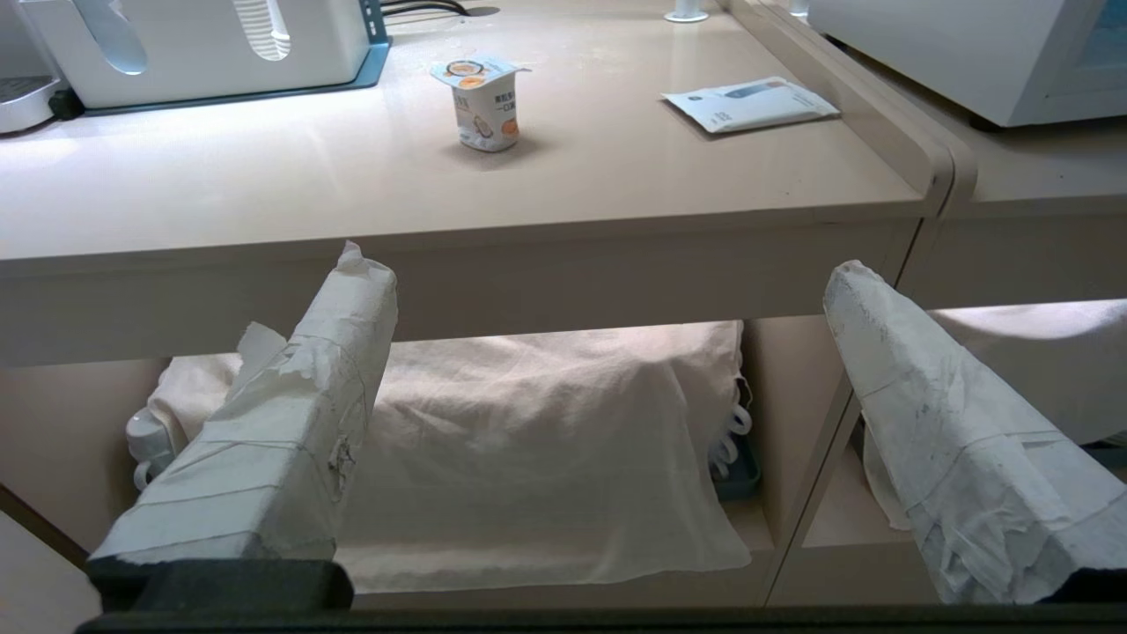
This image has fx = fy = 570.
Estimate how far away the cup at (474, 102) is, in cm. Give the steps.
Physical size ≈ 7.1 cm
Edges: (473, 148), (475, 57)
Size in pixels = √((475 - 473)² + (148 - 57)²) = 91 px
Depth = focal length × physical size / size in pixels = 570 × 7.1 / 91 = 44.5 cm
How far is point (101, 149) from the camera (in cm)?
51.3
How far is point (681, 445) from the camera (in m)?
0.677
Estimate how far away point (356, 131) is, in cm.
51.1
